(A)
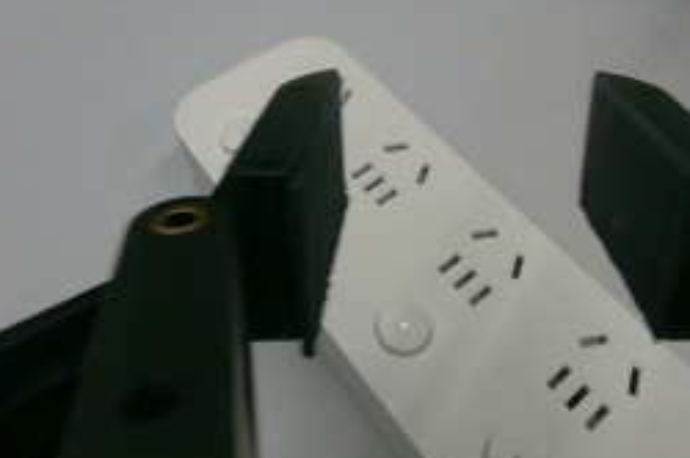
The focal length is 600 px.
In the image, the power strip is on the right.
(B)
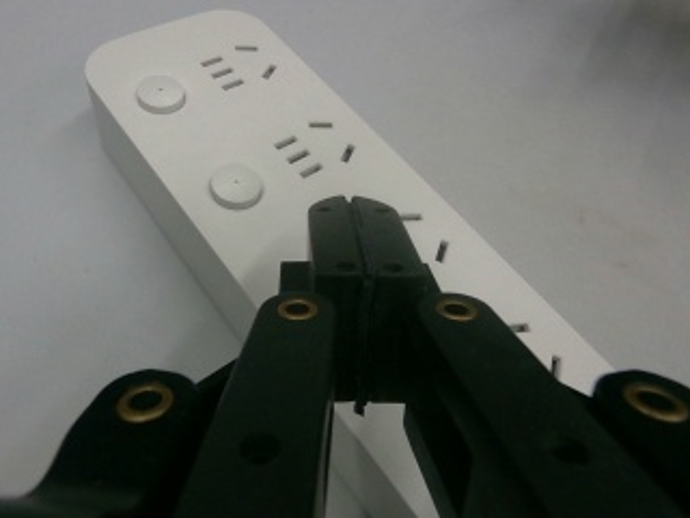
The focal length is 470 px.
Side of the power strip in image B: left.
